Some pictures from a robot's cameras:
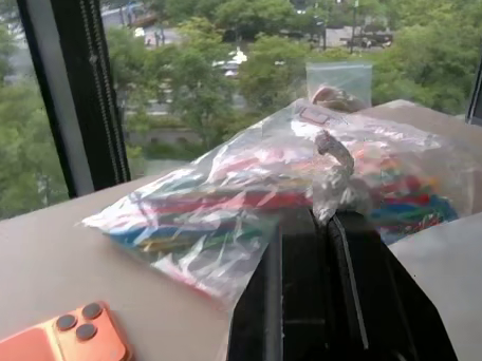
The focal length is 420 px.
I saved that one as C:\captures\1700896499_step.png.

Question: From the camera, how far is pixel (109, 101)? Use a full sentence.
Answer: Pixel (109, 101) sits 1.048 meters from the camera.

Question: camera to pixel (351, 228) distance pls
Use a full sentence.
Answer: Relative to the camera, pixel (351, 228) sits at a depth of 0.079 meters.

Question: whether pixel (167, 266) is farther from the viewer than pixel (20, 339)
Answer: yes

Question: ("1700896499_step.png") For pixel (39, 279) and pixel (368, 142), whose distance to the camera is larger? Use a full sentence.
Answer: In terms of distance to the camera, between pixel (39, 279) and pixel (368, 142) the larger belongs to pixel (368, 142).

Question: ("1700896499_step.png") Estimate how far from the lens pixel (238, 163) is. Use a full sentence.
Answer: The z-distance from the camera to pixel (238, 163) is 0.449 meters.

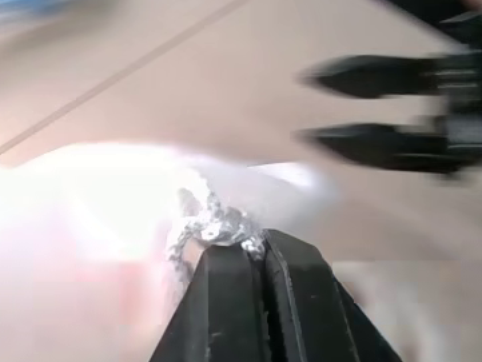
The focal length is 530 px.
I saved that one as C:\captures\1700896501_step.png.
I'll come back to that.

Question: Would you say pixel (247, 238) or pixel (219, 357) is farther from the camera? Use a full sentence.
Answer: Measured from the camera, the farther of pixel (247, 238) and pixel (219, 357) is pixel (247, 238).

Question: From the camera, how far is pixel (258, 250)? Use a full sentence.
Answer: From the viewpoint of this photo, pixel (258, 250) is 0.086 meters away.

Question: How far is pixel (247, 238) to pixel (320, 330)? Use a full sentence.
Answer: Pixel (247, 238) and pixel (320, 330) are 0.026 meters apart.

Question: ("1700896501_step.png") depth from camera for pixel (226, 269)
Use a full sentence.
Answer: The camera sees pixel (226, 269) at a depth of 0.077 meters.

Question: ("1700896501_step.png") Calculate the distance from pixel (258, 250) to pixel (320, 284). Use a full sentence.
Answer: Between pixel (258, 250) and pixel (320, 284), the distance is 0.016 meters.

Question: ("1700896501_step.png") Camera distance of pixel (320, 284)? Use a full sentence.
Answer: The camera is separated from pixel (320, 284) by 0.072 meters.

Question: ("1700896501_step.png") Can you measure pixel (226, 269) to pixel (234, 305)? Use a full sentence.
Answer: The estimated distance from pixel (234, 305) to pixel (226, 269) is 0.009 meters.

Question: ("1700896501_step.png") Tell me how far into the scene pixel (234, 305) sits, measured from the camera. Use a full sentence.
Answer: The picture puts pixel (234, 305) at a depth of 0.069 meters.

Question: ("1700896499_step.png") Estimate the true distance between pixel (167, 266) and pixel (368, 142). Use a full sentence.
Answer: Pixel (368, 142) lies at a distance from pixel (167, 266) of about 0.281 meters.

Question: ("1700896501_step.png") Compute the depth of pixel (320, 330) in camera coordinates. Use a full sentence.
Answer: The scene depth at pixel (320, 330) is 0.065 meters.

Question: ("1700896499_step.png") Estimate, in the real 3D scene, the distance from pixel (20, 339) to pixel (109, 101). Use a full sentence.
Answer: The distance separating pixel (20, 339) and pixel (109, 101) is roughly 0.827 meters.

